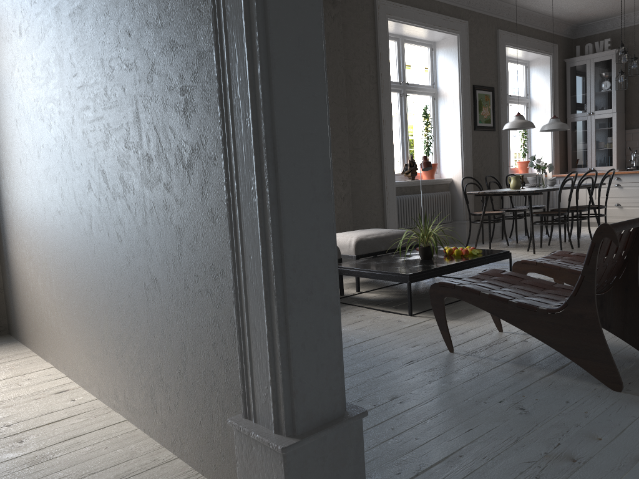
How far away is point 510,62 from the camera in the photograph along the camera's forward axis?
8915 millimetres

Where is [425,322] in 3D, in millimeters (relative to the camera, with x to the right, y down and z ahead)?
(539, 544, 3608)

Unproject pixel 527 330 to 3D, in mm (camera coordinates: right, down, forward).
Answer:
(875, 431, 2624)

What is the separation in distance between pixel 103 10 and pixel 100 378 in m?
1.58

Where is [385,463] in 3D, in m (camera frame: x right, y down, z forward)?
(0.14, 0.75, 1.85)

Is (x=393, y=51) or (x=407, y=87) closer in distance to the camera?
(x=407, y=87)

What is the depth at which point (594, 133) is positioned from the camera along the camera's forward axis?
9.01 m

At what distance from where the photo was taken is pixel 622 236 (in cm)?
258

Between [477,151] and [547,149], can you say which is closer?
[477,151]

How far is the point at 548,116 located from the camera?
29.8ft

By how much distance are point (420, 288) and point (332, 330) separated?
3.32 m

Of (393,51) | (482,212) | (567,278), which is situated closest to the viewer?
(567,278)

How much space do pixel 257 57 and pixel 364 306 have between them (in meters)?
3.02

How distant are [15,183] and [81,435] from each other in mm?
1806

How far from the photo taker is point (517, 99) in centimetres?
904

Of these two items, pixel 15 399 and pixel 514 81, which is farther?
pixel 514 81

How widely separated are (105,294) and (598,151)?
859 centimetres

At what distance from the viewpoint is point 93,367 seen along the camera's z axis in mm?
2578

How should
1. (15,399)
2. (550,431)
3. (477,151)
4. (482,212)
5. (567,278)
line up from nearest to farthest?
1. (550,431)
2. (15,399)
3. (567,278)
4. (482,212)
5. (477,151)

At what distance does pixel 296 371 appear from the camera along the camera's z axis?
141 centimetres

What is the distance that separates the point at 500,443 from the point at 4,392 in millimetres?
2381

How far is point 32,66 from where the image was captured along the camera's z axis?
9.07 ft

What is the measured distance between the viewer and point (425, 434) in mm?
2050
